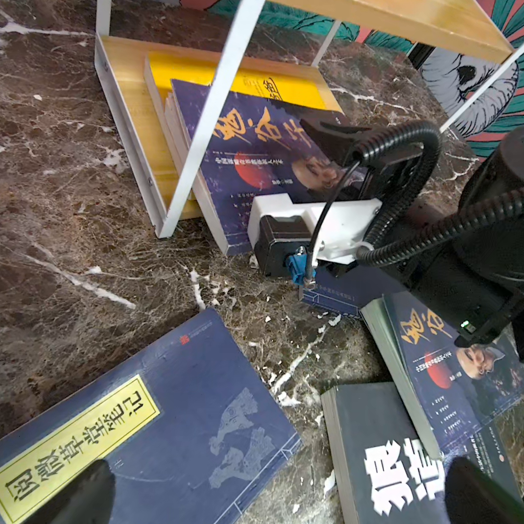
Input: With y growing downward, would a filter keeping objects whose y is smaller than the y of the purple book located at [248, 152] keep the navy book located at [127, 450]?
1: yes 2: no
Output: 2
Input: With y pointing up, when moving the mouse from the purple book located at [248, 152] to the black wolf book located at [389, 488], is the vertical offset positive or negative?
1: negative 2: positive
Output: 1
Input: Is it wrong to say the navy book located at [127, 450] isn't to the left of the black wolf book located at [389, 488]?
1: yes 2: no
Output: 1
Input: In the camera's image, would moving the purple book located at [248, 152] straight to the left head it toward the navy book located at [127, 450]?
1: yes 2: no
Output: 1
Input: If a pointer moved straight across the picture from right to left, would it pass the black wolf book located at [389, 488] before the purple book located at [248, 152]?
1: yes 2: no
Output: 1
